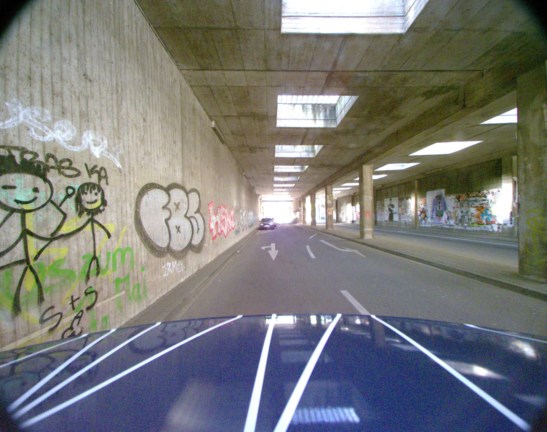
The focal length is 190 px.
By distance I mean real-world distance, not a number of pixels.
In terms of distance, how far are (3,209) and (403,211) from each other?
23788 millimetres

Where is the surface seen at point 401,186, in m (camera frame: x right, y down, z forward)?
(13.17, -3.25, 19.96)

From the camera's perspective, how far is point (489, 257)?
6847 millimetres

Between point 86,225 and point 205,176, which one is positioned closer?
point 86,225

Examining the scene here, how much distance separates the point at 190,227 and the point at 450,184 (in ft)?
59.8

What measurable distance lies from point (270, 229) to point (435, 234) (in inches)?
599

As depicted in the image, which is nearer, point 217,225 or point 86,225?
point 86,225

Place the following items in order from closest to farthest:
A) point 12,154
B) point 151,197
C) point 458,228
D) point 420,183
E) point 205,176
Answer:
point 12,154, point 151,197, point 205,176, point 458,228, point 420,183

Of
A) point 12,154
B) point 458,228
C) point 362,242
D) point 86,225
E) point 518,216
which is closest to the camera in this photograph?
point 12,154

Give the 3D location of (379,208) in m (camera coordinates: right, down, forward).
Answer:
(13.18, -1.19, 24.18)

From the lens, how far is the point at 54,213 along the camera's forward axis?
1.84 metres

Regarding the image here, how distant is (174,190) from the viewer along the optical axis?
4186 mm

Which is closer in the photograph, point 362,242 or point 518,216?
point 518,216

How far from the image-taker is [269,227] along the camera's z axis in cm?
2212

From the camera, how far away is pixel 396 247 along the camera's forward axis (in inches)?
337

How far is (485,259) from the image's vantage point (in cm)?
650

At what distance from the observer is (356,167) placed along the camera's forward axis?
11.2 meters

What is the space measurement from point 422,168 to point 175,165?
1669cm

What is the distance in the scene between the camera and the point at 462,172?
13389mm

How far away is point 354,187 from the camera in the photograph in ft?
76.9

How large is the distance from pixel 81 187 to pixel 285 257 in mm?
6532

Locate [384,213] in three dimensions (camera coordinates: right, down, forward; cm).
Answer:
(1322, -58, 2318)

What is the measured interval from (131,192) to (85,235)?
0.93 m
